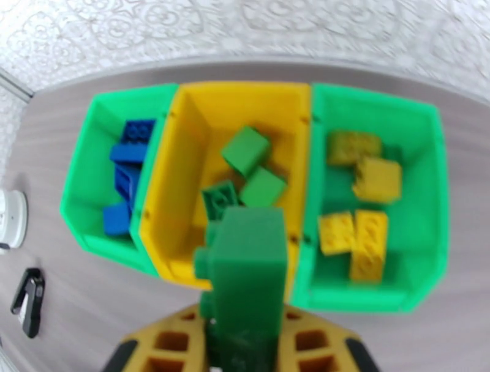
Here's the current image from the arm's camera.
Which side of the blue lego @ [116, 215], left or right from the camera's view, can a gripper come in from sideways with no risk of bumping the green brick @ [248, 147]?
left
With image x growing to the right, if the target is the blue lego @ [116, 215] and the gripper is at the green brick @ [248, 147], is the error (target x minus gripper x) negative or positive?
negative
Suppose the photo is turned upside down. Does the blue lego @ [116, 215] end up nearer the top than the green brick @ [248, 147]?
yes
